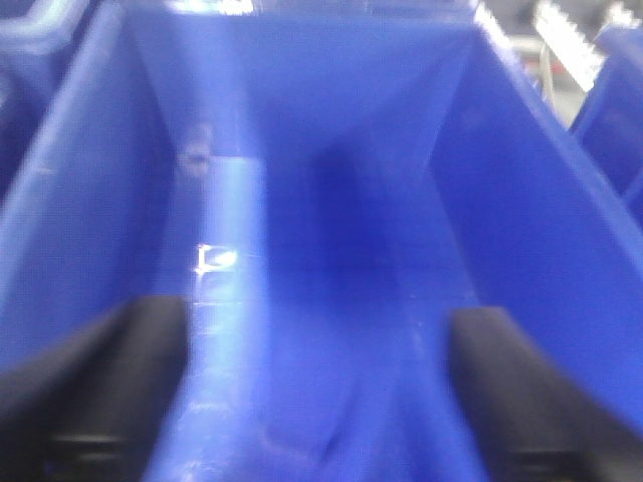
Find the depth of the spot at pixel (x=412, y=22).

45.8 centimetres

What depth does the camera see the blue bin seen at (x=300, y=202) at?

51.6 centimetres

How far away does the spot at pixel (x=283, y=206) sit from the point where this was shot?

50.9 centimetres

Is the distance from the camera to the spot at pixel (x=510, y=436) smaller than the distance from the camera to the spot at pixel (x=293, y=412)?

yes

If I'm looking through this camera, how far away is the spot at pixel (x=248, y=290)?

43.5 centimetres

How far is the spot at pixel (x=341, y=308) from me, looking through this camera?

43.0 centimetres

How far apart, point to point, are the spot at pixel (x=412, y=22) and the blue bin seen at (x=300, y=202)?

20.2 centimetres

Estimate the real-world distance between the spot at pixel (x=113, y=231) and the spot at pixel (x=293, y=412).

19.2 centimetres

